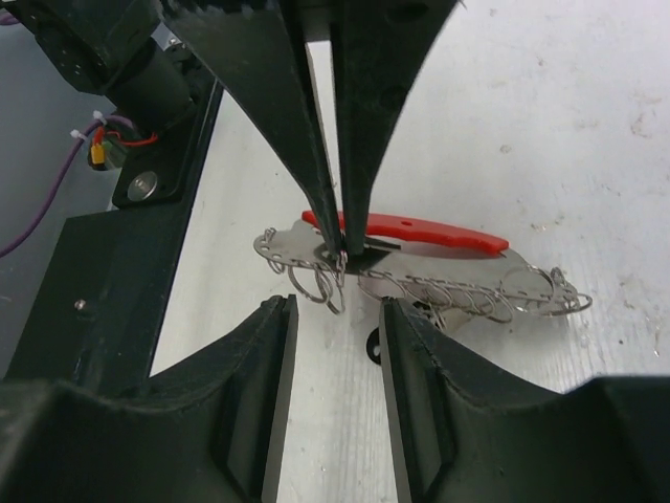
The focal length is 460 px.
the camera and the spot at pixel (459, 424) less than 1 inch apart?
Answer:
no
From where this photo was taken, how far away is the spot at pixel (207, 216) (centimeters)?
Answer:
Close to 35.6 centimeters.
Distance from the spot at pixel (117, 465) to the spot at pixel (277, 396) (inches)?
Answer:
Just about 2.9 inches.
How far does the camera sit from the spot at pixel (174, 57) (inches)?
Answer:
The spot at pixel (174, 57) sits about 18.1 inches away.
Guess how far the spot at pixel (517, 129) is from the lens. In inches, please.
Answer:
Depth: 11.5 inches.
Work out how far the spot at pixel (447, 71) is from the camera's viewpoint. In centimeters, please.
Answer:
The spot at pixel (447, 71) sits about 33.9 centimeters away.
